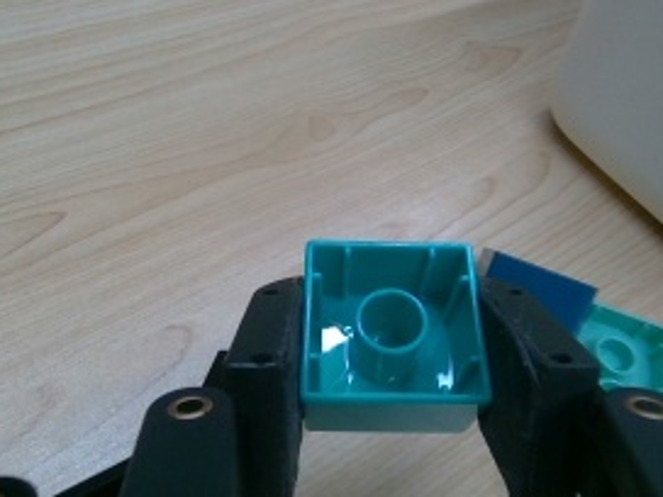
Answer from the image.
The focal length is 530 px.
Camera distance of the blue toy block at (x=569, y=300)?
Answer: About 6.1in.
